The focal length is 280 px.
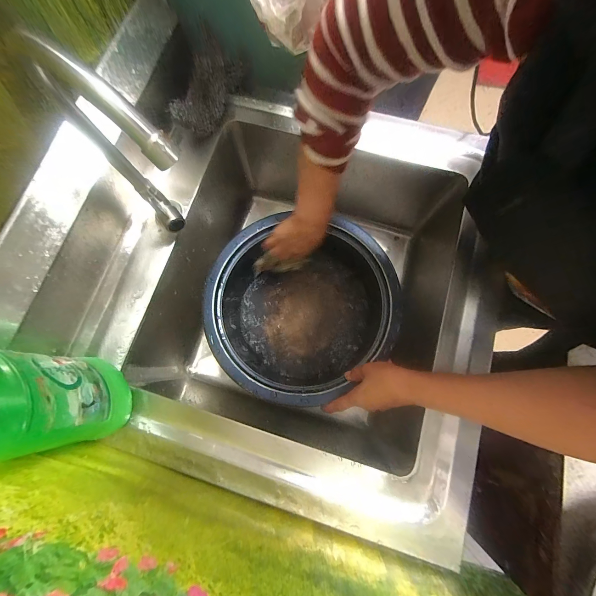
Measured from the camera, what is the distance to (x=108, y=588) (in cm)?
18.6

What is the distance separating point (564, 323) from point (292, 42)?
47.3cm

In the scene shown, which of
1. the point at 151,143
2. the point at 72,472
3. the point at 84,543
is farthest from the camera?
the point at 72,472

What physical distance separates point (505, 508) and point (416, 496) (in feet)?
0.800

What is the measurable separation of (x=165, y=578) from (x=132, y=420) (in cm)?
20.6

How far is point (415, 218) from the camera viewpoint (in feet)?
1.887

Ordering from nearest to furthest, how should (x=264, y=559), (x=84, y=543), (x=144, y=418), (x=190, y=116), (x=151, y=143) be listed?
1. (x=151, y=143)
2. (x=84, y=543)
3. (x=264, y=559)
4. (x=144, y=418)
5. (x=190, y=116)

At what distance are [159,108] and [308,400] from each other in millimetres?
499

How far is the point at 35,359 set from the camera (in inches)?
10.79

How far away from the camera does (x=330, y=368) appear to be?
538mm

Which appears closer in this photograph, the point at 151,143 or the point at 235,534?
the point at 151,143

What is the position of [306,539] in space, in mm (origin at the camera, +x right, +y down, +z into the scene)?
(9, 264, 301)

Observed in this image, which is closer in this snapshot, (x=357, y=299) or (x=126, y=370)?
(x=126, y=370)

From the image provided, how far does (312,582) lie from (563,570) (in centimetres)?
38.7

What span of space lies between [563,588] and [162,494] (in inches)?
20.67

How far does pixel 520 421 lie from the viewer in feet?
0.842

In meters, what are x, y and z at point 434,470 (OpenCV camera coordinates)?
(0.170, 0.215, 0.342)

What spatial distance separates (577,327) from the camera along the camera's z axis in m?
0.354

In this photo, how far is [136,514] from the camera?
0.259 meters

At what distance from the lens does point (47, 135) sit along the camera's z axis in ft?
1.061

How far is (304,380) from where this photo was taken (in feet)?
1.786

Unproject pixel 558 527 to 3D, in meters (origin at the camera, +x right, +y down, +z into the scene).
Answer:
(0.383, 0.337, 0.405)

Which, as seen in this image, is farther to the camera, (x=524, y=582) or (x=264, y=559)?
(x=524, y=582)
